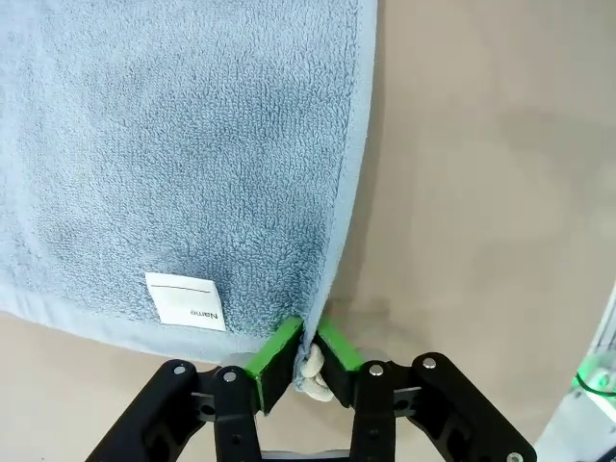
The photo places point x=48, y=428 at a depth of 186 millimeters.
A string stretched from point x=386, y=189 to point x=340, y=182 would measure 19 millimeters.
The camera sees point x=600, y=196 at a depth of 131 millimeters.
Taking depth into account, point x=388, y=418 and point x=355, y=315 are 60 millimeters apart.
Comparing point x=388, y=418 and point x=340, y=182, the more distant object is point x=340, y=182.
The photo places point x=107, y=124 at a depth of 126 millimeters.
